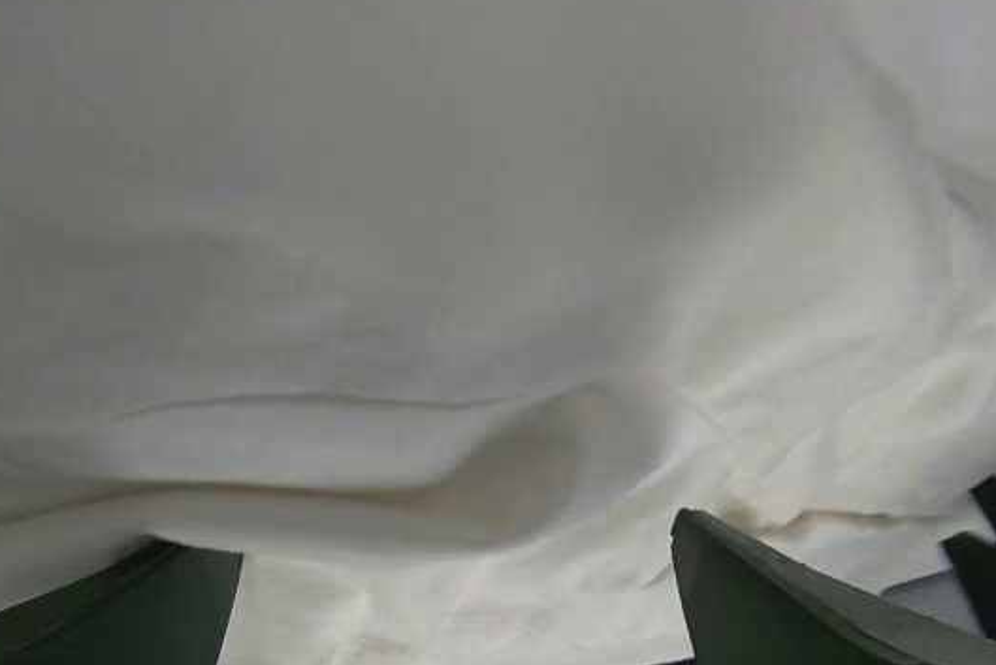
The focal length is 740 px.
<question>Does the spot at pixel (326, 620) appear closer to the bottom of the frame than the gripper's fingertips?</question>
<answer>Yes.</answer>
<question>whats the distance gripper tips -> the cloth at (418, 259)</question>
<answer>6.0 centimetres.</answer>
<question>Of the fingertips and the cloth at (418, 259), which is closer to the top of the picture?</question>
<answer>The cloth at (418, 259).</answer>
